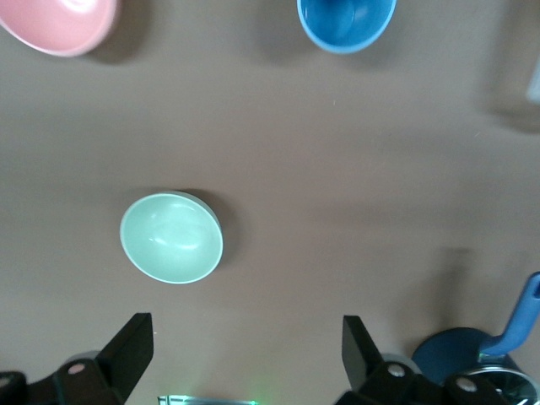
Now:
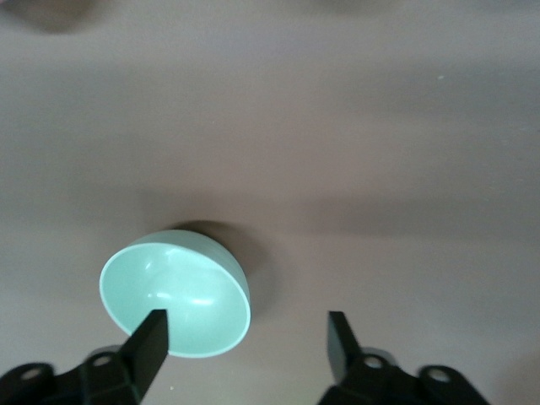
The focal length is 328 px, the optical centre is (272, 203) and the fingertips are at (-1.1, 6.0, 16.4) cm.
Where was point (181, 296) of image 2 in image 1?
[173, 243]
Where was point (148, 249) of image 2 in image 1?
[161, 200]
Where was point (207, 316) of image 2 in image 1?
[189, 257]
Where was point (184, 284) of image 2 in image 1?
[176, 234]
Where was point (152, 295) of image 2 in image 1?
[152, 240]
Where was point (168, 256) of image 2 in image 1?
[168, 211]
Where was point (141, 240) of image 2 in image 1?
[157, 193]
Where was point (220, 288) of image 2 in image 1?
[201, 237]
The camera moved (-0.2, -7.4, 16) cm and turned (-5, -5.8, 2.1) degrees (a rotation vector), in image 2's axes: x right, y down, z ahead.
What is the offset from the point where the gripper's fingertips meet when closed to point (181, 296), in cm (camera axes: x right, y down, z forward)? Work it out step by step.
Match in image 1: (173, 243)
Lens distortion: small
Corrected for the turn = (173, 243) rotated by (5, 5.8, -2.1) degrees = (210, 216)
Disparity in y = 216 - 296 = -80 px
Pixels from centre = 216 - 203 = 13 px
Depth = (focal length * move down - pixels from centre * move ahead) / disparity = (328 * (-7.4) - 13 * 16) / (-80) = (-2427.2 - 208) / (-80) = -2635.2 / (-80) = 32.9 cm
Right of the camera = (x - centre x) * depth / focal length = (181 - 272) * 32.9 / 328 = -9.1 cm
Down from the camera = (y - centre y) * depth / focal length = (296 - 203) * 32.9 / 328 = 9.3 cm
From the fingertips = (right, down, depth) - fingertips = (-9.1, 9.3, 32.9) - (-1.1, 6.0, 16.4) = (-8.0, 3.3, 16.5) cm
Between the fingers? no
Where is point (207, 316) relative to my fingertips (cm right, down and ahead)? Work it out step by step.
Match in image 1: (189, 257)
Lens distortion: small
Corrected for the turn = (189, 257) rotated by (5, 5.8, -2.1) degrees = (226, 229)
Disparity in y = 229 - 316 = -87 px
Pixels from centre = 229 - 203 = 26 px
Depth = (focal length * move down - pixels from centre * move ahead) / disparity = (328 * (-7.4) - 26 * 16) / (-87) = (-2427.2 - 416) / (-87) = -2843.2 / (-87) = 32.7 cm
Right of the camera = (x - centre x) * depth / focal length = (207 - 272) * 32.7 / 328 = -6.5 cm
Down from the camera = (y - centre y) * depth / focal length = (316 - 203) * 32.7 / 328 = 11.3 cm
From the fingertips = (right, down, depth) - fingertips = (-6.5, 11.3, 32.7) - (-1.1, 6.0, 16.4) = (-5.4, 5.3, 16.3) cm
Between the fingers? no
